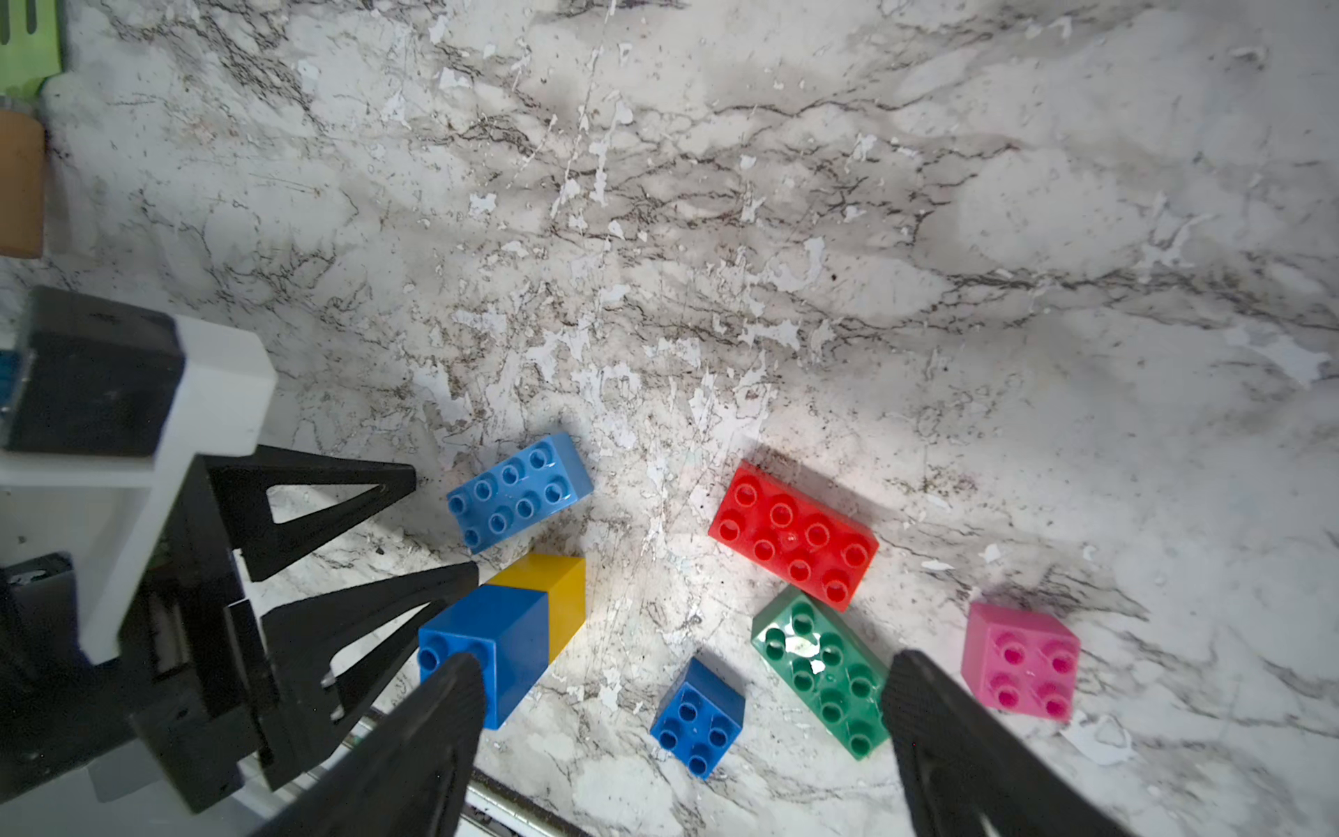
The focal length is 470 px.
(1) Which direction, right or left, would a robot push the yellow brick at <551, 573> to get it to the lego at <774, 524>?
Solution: right
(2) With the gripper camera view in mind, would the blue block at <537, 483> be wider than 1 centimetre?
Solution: Yes
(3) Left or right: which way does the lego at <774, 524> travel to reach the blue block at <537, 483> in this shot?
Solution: left
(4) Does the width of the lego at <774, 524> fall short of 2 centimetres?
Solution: No
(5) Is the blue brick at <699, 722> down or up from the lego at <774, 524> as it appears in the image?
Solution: down
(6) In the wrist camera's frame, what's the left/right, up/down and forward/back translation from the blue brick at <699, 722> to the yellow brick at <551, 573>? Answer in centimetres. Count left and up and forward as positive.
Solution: [6.9, 6.0, 0.8]
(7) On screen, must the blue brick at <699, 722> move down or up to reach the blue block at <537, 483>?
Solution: up
